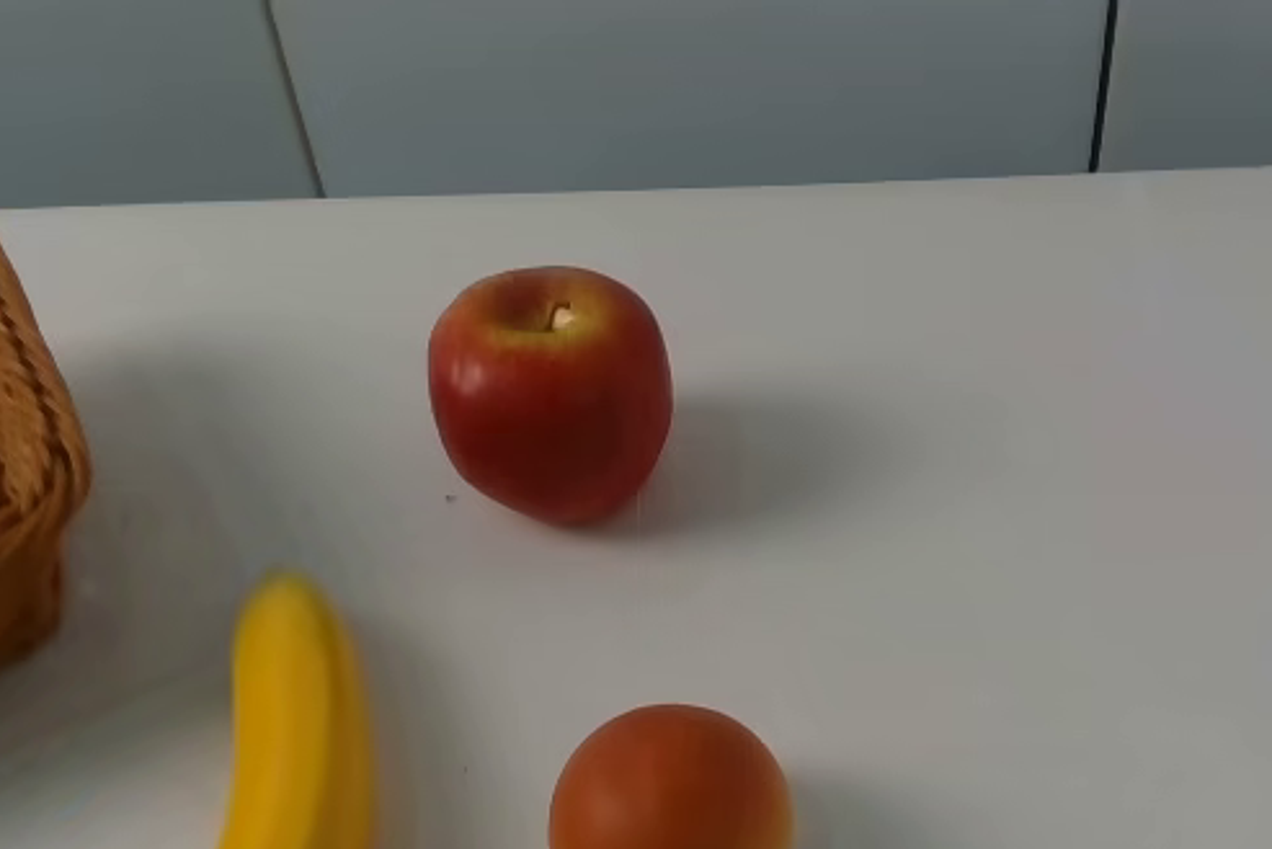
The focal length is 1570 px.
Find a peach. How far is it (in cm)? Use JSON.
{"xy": [672, 827], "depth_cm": 39.6}
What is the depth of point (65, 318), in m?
0.618
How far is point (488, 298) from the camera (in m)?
0.507
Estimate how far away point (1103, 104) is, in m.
0.756
